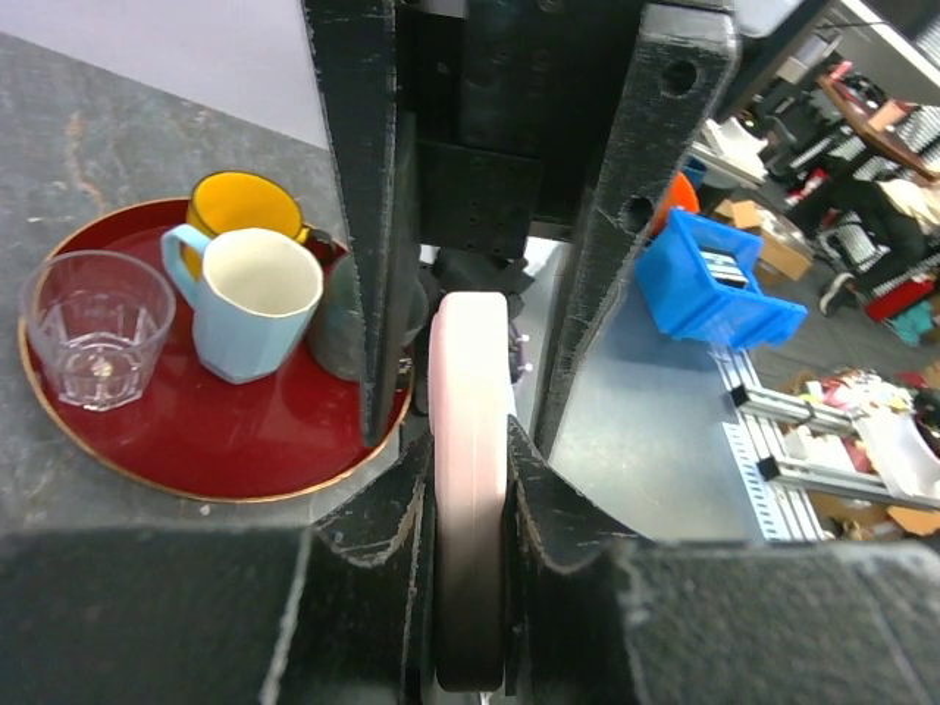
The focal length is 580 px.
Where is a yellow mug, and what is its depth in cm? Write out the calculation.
Location: (229, 199)
Edges: (190, 202), (300, 209)
Size in pixels = √((300 − 190)² + (209 − 202)²) = 110 px
Real size ≈ 8.6 cm
Depth = focal length × real size / size in pixels = 580 × 8.6 / 110 = 45.3 cm
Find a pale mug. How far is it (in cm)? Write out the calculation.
Location: (256, 294)
Edges: (229, 232), (280, 366)
Size in pixels = √((280 − 229)² + (366 − 232)²) = 143 px
Real size ≈ 11.0 cm
Depth = focal length × real size / size in pixels = 580 × 11.0 / 143 = 44.6 cm
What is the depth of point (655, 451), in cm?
68.3
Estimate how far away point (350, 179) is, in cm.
14.4
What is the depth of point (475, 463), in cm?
9.4
